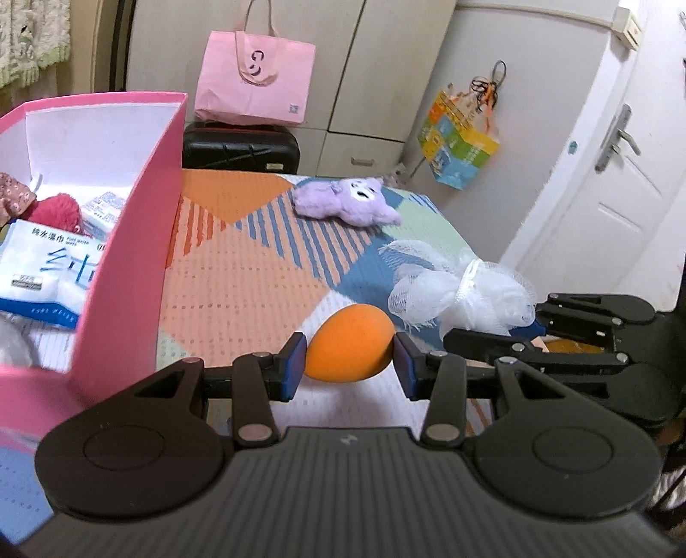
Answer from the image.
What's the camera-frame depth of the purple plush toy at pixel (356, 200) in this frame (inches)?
roughly 12.6 inches
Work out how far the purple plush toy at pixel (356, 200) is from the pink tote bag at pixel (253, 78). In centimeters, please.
roughly 66.0 centimeters
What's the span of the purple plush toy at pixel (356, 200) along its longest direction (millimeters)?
roughly 95 millimeters
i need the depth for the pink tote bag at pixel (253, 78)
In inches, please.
roughly 29.0 inches
